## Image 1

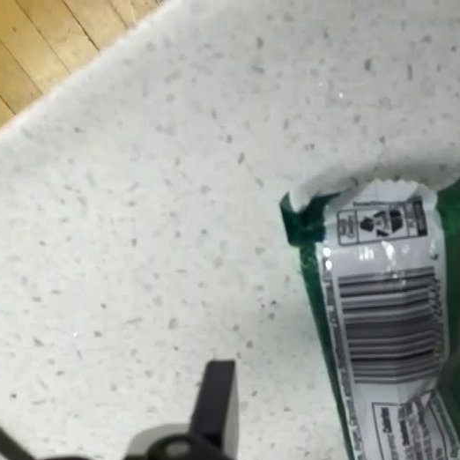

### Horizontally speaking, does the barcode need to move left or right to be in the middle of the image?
Left.

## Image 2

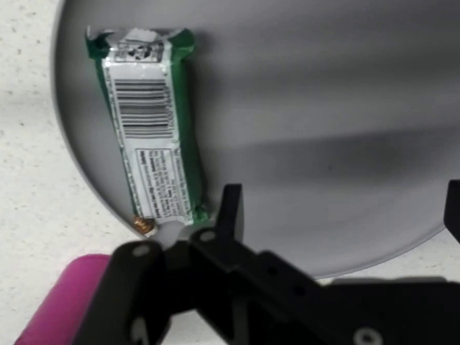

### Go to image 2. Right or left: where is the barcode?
Left.

